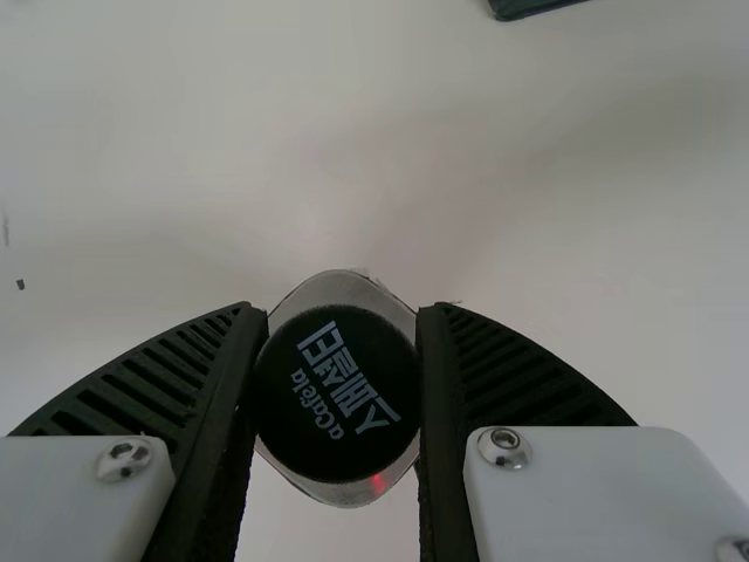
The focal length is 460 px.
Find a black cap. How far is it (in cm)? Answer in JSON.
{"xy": [336, 374], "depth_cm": 10.2}
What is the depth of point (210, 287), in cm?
27.9
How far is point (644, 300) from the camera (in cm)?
29.9
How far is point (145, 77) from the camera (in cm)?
30.4
